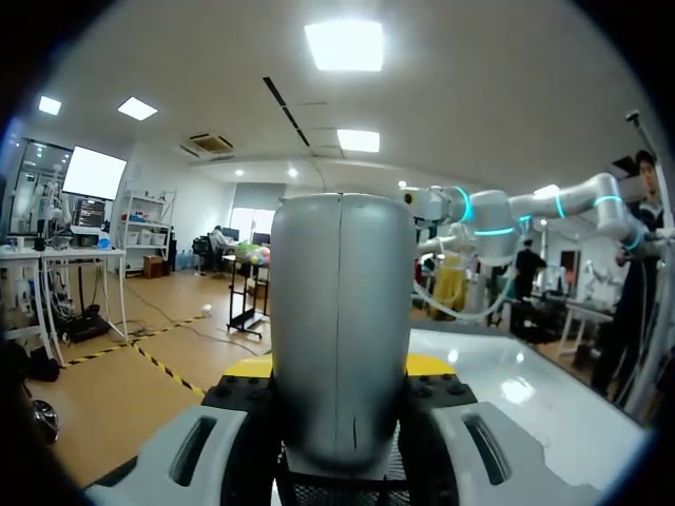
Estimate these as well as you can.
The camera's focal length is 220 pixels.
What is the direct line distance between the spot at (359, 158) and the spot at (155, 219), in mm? 4245 millimeters
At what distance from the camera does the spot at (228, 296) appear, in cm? 319.7 centimeters
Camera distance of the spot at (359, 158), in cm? 366.6 centimeters
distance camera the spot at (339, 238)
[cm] 6.5 centimeters
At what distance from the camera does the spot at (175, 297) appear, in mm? 2465 millimeters
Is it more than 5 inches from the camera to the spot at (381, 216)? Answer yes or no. no
